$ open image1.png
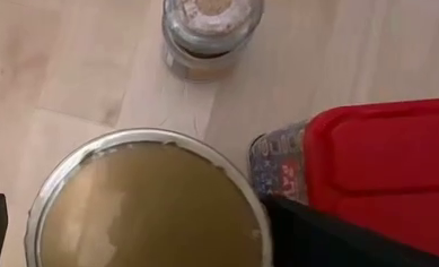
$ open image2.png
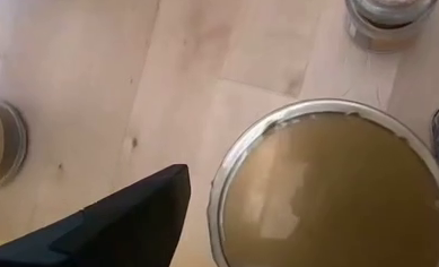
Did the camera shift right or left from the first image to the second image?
left
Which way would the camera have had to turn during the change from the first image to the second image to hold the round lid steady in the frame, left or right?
right
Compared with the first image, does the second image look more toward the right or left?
left
